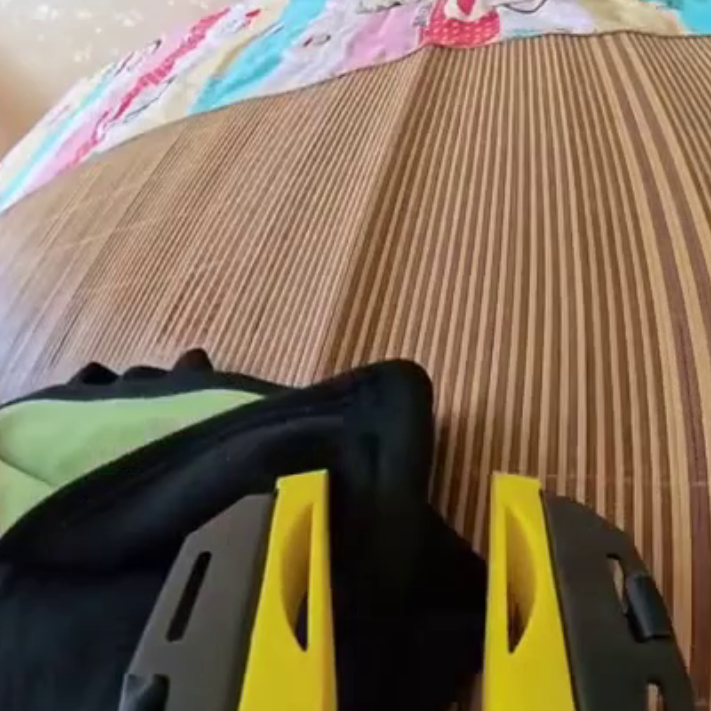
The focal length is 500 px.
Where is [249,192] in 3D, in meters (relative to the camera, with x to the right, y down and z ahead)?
(-0.102, -0.160, 0.483)

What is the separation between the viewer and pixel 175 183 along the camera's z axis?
0.565 m

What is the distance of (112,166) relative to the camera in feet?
2.346

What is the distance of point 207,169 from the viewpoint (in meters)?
0.555

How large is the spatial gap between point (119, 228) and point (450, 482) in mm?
506

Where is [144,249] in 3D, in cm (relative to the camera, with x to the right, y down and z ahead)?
(-21.2, -11.4, 49.5)

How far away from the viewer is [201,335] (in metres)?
0.371

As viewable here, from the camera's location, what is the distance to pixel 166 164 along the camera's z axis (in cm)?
61.8

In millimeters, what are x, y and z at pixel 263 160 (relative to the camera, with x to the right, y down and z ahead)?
(-96, -206, 517)

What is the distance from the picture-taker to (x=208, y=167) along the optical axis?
556 millimetres

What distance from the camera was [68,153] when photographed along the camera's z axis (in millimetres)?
919

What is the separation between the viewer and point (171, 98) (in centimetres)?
82.2

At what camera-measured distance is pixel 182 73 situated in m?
0.922

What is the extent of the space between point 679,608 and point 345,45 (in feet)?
2.609
